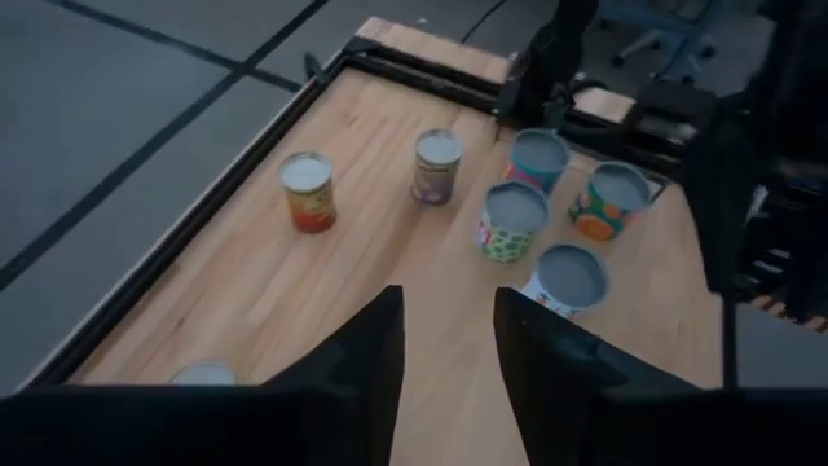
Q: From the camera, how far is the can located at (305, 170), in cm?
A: Approximately 54.7 centimetres.
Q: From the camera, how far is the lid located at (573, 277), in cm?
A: Approximately 37.6 centimetres.
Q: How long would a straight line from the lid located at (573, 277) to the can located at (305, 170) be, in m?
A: Roughly 0.355 metres in a straight line.
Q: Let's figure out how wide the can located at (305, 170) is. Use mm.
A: Somewhere near 58 millimetres.
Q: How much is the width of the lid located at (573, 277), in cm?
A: The lid located at (573, 277): about 6.2 centimetres.
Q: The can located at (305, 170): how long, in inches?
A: Roughly 4.4 inches.
